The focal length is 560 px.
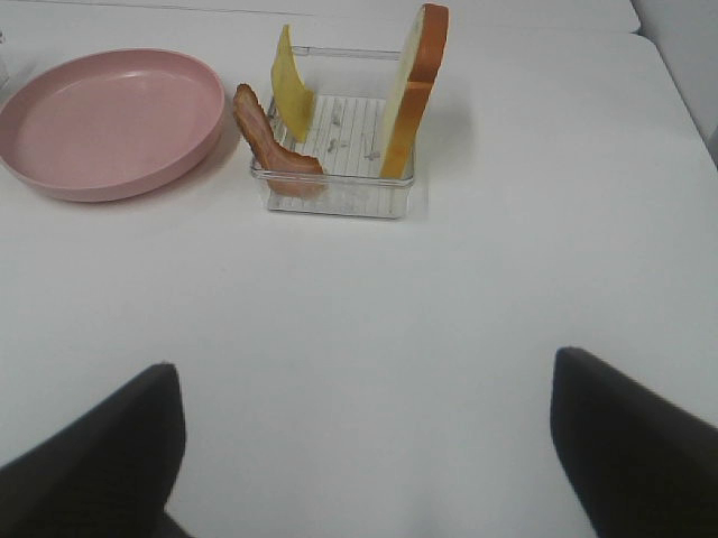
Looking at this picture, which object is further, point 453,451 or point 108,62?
point 108,62

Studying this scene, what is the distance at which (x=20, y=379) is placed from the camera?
383 mm

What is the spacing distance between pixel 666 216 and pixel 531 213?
4.54 inches

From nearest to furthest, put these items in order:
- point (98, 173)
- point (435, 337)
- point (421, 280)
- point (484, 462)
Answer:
1. point (484, 462)
2. point (435, 337)
3. point (421, 280)
4. point (98, 173)

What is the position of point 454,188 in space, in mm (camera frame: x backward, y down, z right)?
(-507, -54, 87)

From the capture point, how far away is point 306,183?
1.489 ft

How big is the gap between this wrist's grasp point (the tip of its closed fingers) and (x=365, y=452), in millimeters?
252

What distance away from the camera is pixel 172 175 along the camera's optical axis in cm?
48.9

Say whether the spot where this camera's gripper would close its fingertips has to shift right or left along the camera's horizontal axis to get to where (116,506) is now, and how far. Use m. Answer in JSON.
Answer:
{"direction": "left", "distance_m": 0.039}

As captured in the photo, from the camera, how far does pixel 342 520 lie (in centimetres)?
32.8

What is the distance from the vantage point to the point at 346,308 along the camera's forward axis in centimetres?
42.2

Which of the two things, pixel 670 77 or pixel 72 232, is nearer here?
pixel 72 232

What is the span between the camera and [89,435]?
3.44 inches

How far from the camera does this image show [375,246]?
18.21 inches

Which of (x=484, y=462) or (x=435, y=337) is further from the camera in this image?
(x=435, y=337)

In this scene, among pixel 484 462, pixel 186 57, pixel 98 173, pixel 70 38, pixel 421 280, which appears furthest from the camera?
pixel 70 38

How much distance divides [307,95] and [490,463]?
15.26 inches

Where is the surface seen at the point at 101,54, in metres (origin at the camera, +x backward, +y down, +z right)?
(-0.583, -0.200, -0.265)

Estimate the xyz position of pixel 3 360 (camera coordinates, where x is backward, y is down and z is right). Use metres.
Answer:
(-0.392, 0.077, -0.246)

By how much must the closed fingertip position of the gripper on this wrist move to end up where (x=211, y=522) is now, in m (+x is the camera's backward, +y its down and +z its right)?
(-0.207, 0.127, -0.085)

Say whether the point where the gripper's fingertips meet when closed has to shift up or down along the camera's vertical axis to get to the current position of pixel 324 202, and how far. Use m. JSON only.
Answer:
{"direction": "up", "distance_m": 0.070}

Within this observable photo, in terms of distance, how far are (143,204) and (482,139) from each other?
323mm

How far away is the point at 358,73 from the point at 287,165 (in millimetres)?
169

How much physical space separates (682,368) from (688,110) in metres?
0.32

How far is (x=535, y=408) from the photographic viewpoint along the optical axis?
0.37 metres

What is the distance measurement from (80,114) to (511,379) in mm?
470

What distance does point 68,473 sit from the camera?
0.08 metres
